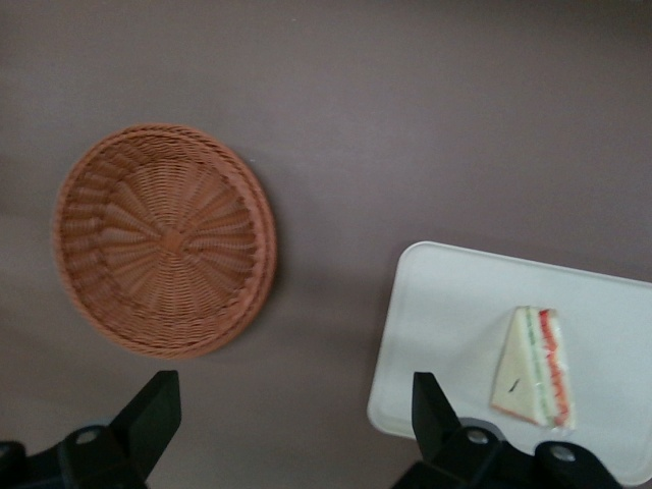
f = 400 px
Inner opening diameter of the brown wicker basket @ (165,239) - 27 cm
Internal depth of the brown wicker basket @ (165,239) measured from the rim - 4 cm
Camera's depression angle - 82 degrees
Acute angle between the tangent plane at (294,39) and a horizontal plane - 0 degrees
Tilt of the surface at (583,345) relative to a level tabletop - 0 degrees
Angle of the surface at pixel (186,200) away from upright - 88 degrees
